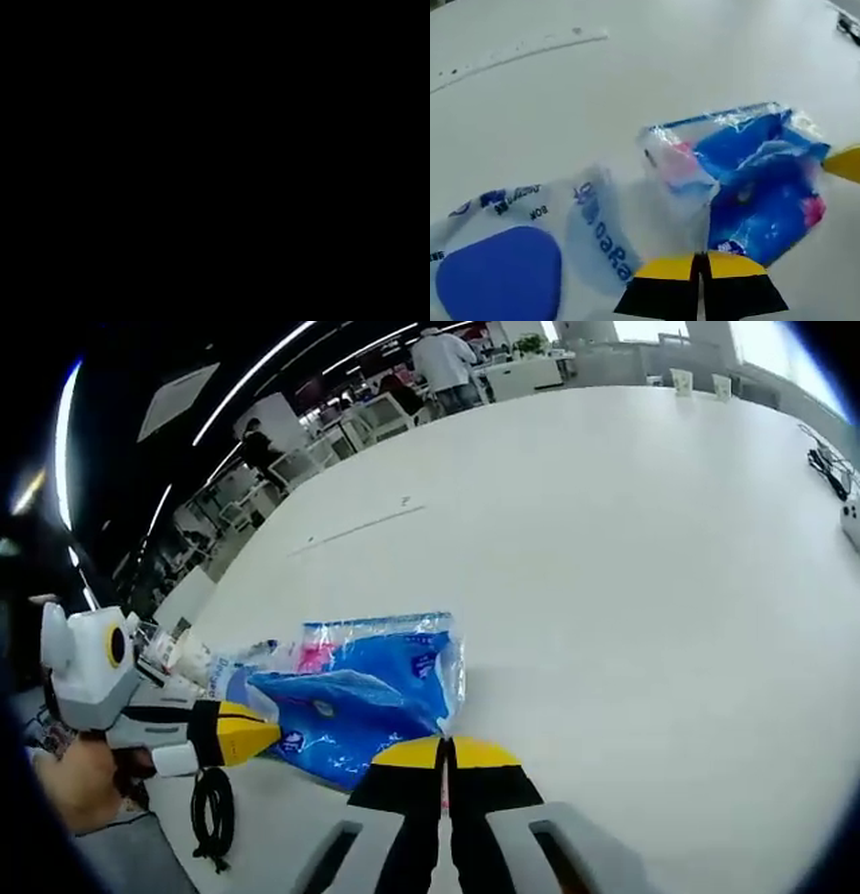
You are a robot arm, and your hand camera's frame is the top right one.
How far from the camera would you say the surface at (673, 109) is? (Unit: meters)
0.235 metres
Straight-line distance, the long white strip near (519, 53) to the white table near (646, 12)? (Unit: meters)
0.229 metres
What depth would a depth sensor at the camera report for the white table near (646, 12)? (Unit: meters)
0.380 metres
How much is the distance from the surface at (784, 282) to the surface at (692, 48)? (Unit: meters)
0.303 metres
Give me the range from the camera to the surface at (784, 282). (Unit: meters)
0.140 metres
